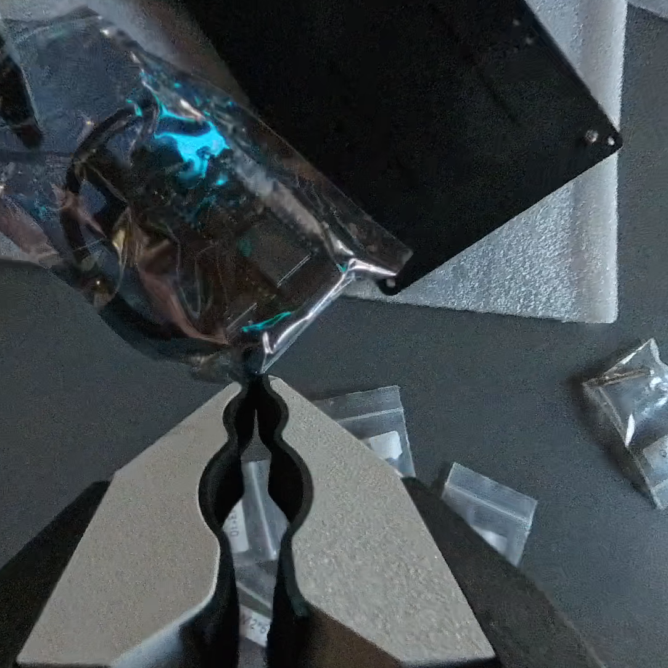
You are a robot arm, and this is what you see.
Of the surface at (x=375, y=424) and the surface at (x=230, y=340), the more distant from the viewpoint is the surface at (x=375, y=424).
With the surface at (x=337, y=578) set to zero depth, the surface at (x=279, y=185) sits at 3.5 inches.
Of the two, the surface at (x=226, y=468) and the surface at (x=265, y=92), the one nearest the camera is the surface at (x=226, y=468).
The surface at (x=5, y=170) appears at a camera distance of 5.7 inches.
